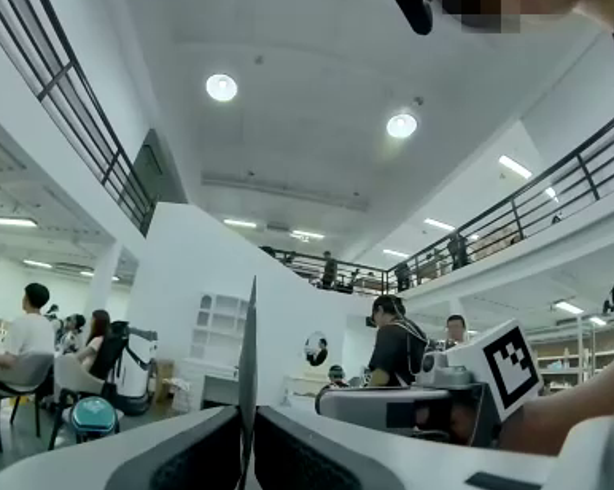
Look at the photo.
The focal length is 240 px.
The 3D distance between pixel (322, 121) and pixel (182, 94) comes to 10.5 feet.
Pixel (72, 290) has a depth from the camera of 16.8 feet.
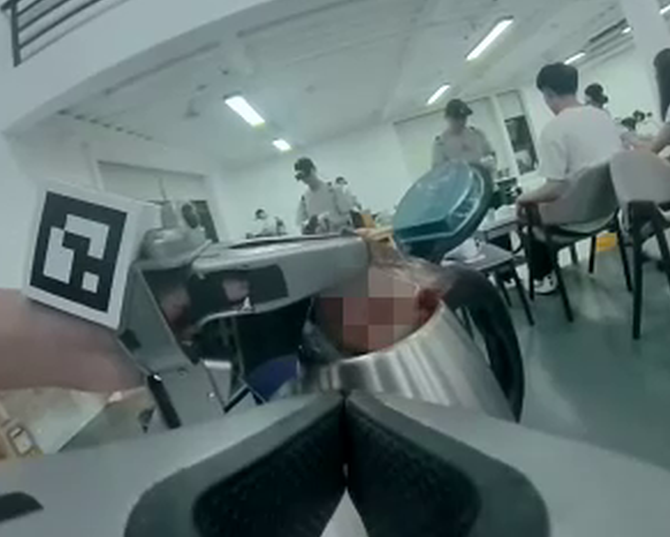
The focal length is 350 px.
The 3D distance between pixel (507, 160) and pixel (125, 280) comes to 22.1 feet.
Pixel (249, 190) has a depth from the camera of 19.6 feet.
